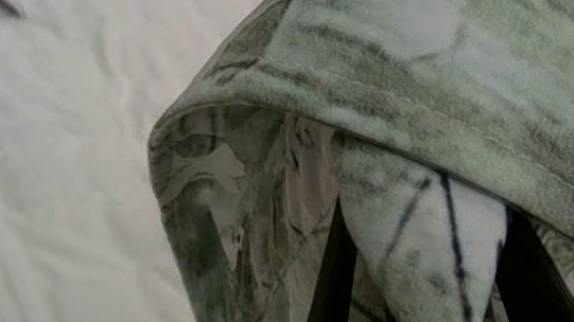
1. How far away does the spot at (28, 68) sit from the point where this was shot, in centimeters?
Depth: 67.8 cm.
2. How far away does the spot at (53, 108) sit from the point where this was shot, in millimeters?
The depth is 645 mm.
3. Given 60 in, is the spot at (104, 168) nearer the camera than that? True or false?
true
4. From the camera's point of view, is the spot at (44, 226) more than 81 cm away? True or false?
false
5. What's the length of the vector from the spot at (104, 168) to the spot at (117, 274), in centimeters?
Somewhere around 11.0 cm.
